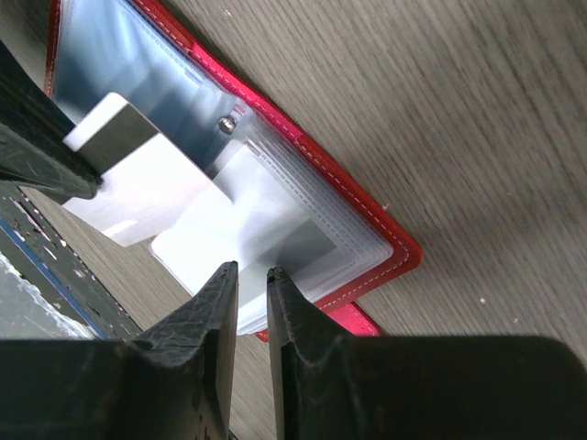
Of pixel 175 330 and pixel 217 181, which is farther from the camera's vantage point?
pixel 217 181

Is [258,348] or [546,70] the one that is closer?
[546,70]

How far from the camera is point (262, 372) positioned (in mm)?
230

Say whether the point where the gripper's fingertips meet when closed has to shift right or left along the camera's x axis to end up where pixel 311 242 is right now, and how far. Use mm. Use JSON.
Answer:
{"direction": "right", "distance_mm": 22}

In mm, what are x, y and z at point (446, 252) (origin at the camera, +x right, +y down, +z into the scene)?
(48, 10, 131)

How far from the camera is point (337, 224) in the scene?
0.425 feet

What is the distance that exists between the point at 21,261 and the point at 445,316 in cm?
31.4

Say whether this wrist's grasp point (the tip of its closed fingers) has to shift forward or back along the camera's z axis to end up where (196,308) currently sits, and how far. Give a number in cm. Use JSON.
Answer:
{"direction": "back", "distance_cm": 5.1}

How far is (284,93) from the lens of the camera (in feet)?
0.41

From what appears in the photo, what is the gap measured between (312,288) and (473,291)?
53 millimetres

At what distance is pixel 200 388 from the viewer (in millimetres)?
62

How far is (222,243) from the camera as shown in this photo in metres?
0.15

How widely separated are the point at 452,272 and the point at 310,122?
0.221ft

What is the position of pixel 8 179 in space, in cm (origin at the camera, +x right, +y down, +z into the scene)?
(-10.9, -1.6, 14.2)

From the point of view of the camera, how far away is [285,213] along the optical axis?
13.3 cm

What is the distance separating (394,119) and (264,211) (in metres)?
0.05

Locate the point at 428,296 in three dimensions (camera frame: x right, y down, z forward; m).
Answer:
(0.047, 0.027, 0.144)

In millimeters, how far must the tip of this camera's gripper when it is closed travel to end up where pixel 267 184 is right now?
37

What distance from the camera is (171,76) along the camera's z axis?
0.13 metres

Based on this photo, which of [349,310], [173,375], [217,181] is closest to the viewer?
[173,375]

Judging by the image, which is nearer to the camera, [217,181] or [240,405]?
[217,181]

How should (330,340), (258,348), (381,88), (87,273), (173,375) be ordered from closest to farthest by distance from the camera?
1. (173,375)
2. (330,340)
3. (381,88)
4. (258,348)
5. (87,273)

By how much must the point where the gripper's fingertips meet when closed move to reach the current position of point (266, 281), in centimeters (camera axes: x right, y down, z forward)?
(0.5, 0.4, 0.7)

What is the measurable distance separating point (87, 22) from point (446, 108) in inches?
4.69

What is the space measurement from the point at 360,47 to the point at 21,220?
0.878ft

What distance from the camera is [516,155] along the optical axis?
106mm

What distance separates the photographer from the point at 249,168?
0.13 meters
